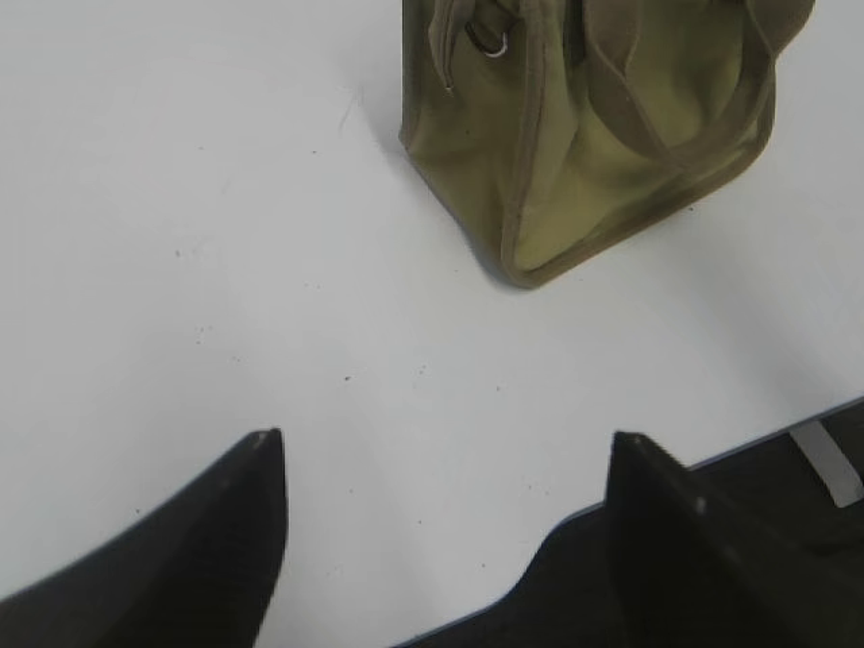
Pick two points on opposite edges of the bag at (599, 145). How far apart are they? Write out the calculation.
Actual size ≈ 24.5 cm
Edge pixels: (401, 145), (766, 145)
Size in pixels = 766 - 401 = 365 px
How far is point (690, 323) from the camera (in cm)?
40.0
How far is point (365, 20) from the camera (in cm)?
56.0
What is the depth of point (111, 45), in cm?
53.6
